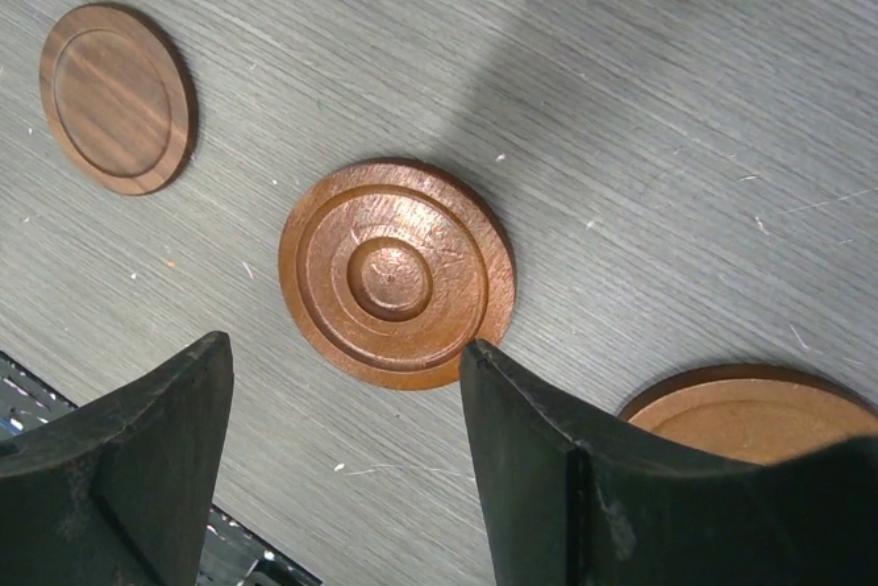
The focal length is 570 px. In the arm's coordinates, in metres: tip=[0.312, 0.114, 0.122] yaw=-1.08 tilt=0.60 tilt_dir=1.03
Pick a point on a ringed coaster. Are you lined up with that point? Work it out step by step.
Ringed coaster: at (396, 262)
Going straight down, the gripper lands at: (430, 238)
Offset right in the picture ≈ -0.016 m
Offset up in the picture ≈ -0.014 m
Picture right, in the arm's axes = (cos(yaw), sin(yaw)) = (cos(-1.08), sin(-1.08)) = (0.471, -0.882)
Picture up, in the arm's axes = (-sin(yaw), cos(yaw)) = (0.882, 0.471)
Move = offset right × picture right + offset up × picture up = -0.016 × (0.471, -0.882) + (-0.014) × (0.882, 0.471) = (-0.020, 0.008) m
New position = tip + move = (0.312, 0.114) + (-0.020, 0.008) = (0.292, 0.122) m
Distance to move = √((-0.020)² + 0.008²) = 0.022 m
Lined up (within 0.02 m)? 0.022 ≥ 0.02, so no
